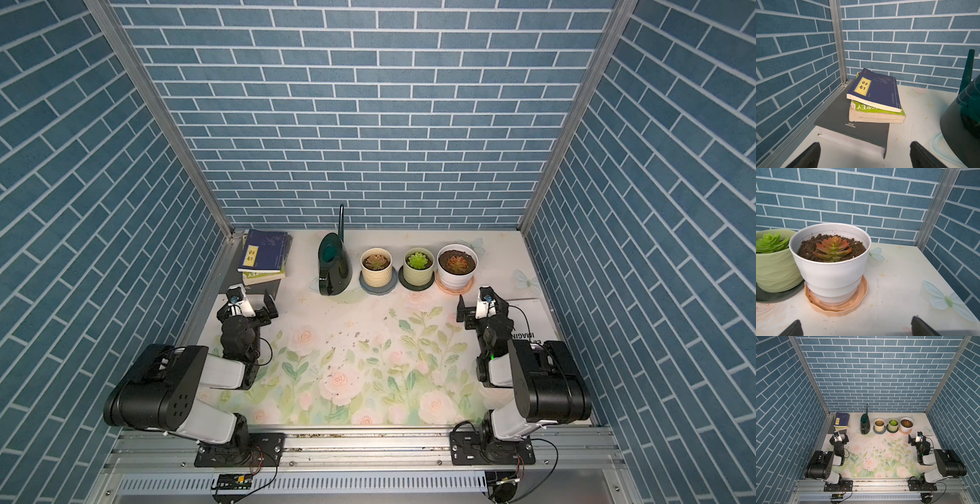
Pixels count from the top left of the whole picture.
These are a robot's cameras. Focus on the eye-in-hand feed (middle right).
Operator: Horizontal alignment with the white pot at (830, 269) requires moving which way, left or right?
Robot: Left.
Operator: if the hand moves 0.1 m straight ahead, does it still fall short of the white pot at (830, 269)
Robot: No.
